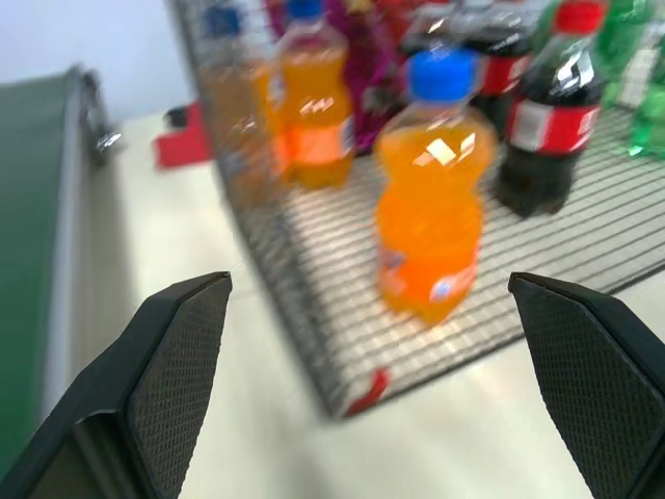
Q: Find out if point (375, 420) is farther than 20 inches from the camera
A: No.
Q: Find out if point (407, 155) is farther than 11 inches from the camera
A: No.
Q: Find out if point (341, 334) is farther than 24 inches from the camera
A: No.
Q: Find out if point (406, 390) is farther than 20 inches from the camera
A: No.
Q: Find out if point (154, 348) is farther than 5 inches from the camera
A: No.
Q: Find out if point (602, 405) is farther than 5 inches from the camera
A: No.
